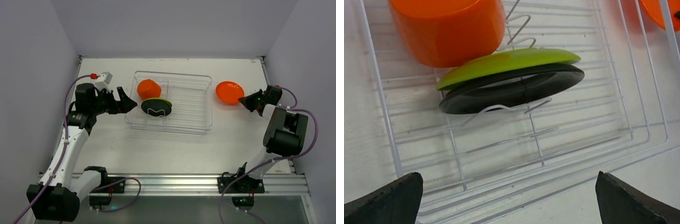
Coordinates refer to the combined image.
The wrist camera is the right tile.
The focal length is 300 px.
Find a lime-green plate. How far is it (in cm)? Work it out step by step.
Pixel: (510, 64)
Endpoints: (444, 76), (568, 51)
Span in the image = sqrt((568 - 444)**2 + (76 - 51)**2) = 126 px
Real span ~ 12.2 cm
Distance = focal length * real span / span in the image = 300 * 12.2 / 126 = 29.0 cm
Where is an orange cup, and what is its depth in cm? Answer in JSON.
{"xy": [442, 6], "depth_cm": 24.8}
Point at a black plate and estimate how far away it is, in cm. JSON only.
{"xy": [513, 88], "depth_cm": 29.2}
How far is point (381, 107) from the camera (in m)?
0.323
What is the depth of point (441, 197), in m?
0.347
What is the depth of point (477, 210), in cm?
36.7
